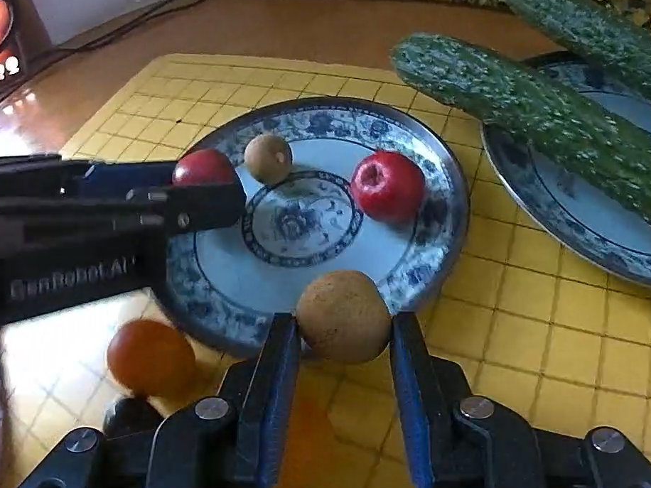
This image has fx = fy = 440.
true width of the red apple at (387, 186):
3 cm
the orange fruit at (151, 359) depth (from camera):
14 cm
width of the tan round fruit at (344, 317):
2 cm
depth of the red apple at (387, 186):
17 cm
